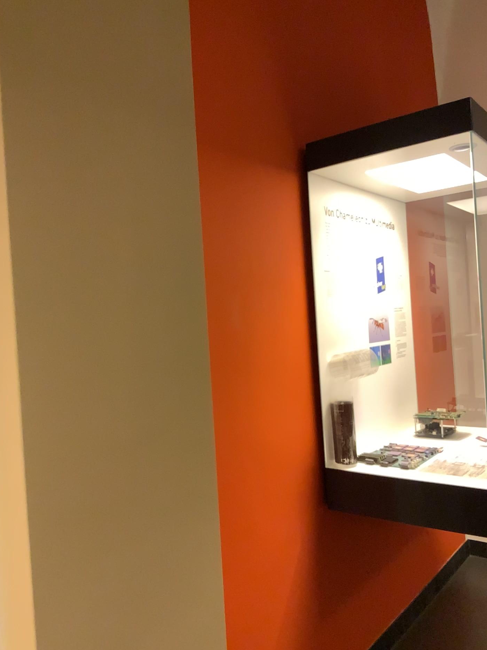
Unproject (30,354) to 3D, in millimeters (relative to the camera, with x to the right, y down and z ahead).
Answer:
(-399, 56, 1049)

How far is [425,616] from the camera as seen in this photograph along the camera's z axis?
2615 mm

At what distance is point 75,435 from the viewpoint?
112 centimetres

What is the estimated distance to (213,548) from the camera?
4.71 feet

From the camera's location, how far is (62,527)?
1.09 meters

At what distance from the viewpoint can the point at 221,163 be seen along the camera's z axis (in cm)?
172

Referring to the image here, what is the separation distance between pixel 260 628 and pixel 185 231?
1.25m

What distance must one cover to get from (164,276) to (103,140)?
33 centimetres

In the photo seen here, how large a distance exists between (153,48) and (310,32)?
42.0 inches

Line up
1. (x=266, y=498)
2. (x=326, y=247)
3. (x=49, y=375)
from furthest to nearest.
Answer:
1. (x=326, y=247)
2. (x=266, y=498)
3. (x=49, y=375)

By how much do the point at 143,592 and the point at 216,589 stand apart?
261 millimetres

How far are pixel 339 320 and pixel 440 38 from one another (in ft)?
6.82

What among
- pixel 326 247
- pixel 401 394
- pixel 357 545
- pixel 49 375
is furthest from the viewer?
pixel 401 394

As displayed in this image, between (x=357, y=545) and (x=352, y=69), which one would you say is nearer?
(x=357, y=545)

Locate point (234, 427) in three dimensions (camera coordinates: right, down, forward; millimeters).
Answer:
(-27, 314, 1713)

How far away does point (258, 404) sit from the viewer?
70.9 inches

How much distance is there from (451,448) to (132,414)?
54.6 inches

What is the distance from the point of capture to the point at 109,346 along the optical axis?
119 cm

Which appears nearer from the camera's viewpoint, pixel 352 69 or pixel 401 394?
pixel 352 69

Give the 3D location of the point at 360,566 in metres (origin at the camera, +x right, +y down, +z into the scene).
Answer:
(0.47, 0.98, 2.29)

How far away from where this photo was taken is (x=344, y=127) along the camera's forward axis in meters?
2.37

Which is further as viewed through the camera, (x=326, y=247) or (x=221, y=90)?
(x=326, y=247)

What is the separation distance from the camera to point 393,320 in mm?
2593
